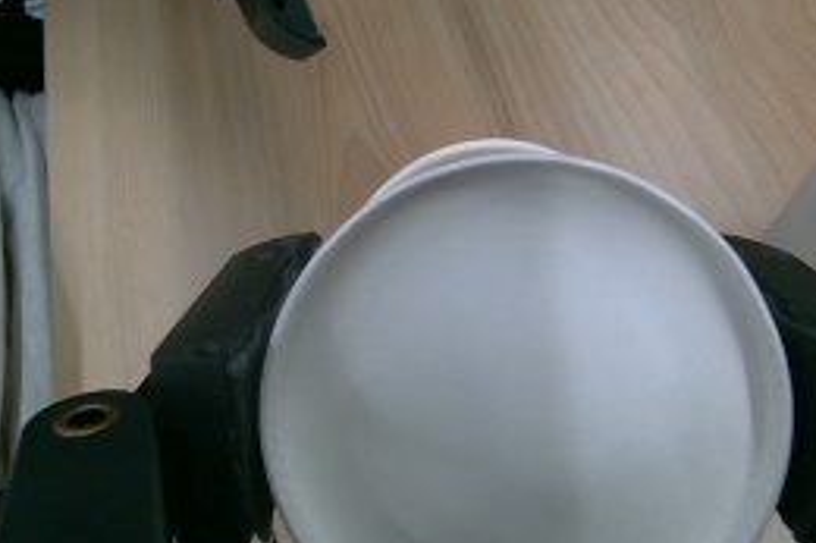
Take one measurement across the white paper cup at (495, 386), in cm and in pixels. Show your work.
Actual size ≈ 5.6 cm
Endpoints: (265, 386), (786, 386)
Apparent size = 786 − 265 = 521 px
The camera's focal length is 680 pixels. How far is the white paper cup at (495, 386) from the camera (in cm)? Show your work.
Distance = focal length × actual size / apparent size = 680 × 5.6 / 521 = 7.3 cm
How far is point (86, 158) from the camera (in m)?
0.276
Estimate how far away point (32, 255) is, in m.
0.265
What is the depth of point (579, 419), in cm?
7.4
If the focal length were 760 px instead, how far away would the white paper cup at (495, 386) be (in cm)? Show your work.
Distance = focal length × actual size / apparent size = 760 × 5.6 / 521 = 8.2 cm
